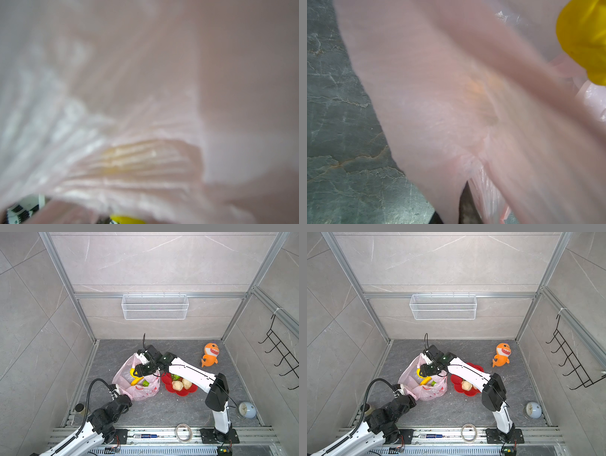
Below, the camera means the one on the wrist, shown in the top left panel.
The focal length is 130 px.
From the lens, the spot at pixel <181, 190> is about 22.2 centimetres away.
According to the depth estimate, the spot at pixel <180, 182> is 22.6 centimetres from the camera.
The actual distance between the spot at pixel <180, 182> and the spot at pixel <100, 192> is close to 14.0 centimetres.
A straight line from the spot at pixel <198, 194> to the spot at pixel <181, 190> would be 2.7 centimetres long.
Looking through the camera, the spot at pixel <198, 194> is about 21.5 centimetres away.
